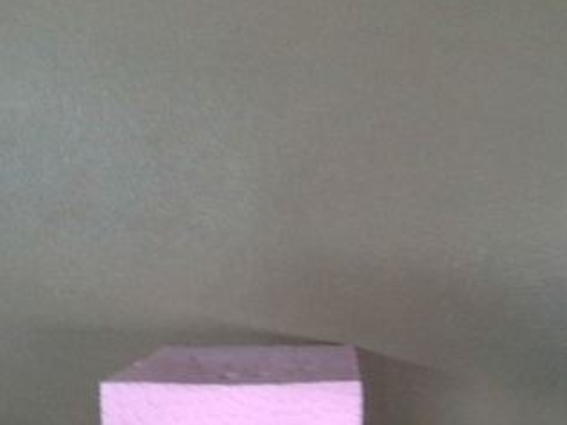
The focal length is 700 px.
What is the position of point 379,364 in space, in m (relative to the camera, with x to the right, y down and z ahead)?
(0.030, 0.048, 0.214)

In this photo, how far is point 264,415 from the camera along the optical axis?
15.4cm

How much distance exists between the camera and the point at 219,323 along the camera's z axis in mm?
217

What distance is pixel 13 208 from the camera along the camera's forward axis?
8.75 inches

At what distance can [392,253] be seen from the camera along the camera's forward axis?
21.5 cm

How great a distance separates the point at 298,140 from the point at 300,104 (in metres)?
0.01

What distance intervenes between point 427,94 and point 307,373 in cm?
9.7

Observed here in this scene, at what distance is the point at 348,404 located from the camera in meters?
0.15

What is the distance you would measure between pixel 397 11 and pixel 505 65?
0.119 feet

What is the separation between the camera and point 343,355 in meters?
0.20

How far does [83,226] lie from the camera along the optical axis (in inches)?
8.69

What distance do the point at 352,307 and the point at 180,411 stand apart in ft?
0.25

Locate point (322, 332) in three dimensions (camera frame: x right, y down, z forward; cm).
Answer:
(1.2, 3.8, 21.6)

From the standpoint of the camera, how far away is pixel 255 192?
0.715 ft

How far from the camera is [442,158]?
0.21 meters

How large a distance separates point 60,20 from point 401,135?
11.1 cm

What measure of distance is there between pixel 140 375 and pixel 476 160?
0.389ft

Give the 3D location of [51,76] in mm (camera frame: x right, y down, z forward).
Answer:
(-72, -42, 223)
